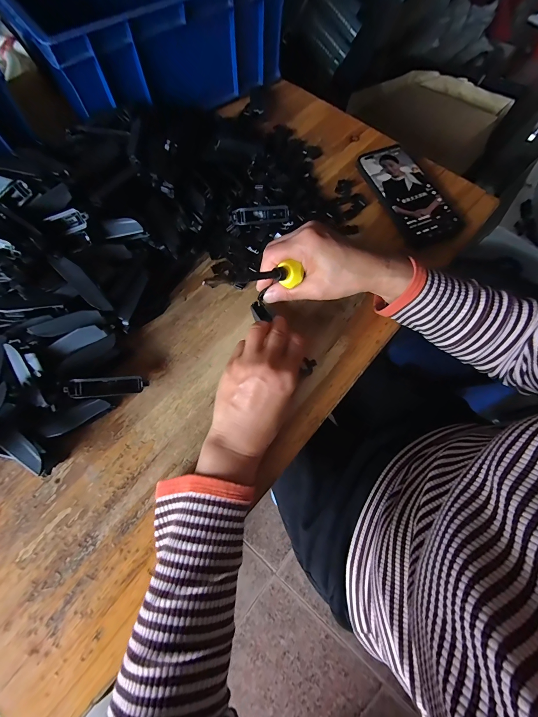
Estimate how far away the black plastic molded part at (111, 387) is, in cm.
28.7
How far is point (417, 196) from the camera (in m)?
0.39
